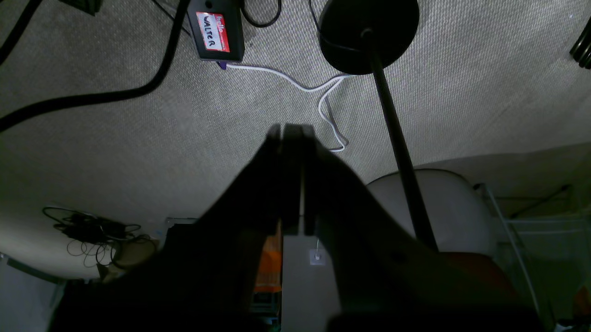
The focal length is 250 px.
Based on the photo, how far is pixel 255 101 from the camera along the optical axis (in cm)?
72.6

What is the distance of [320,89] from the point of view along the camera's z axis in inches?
27.51

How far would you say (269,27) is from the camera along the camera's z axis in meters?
0.56

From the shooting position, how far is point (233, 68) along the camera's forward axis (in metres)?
0.64

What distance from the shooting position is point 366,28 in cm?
54.8

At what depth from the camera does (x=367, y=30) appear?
0.55 m
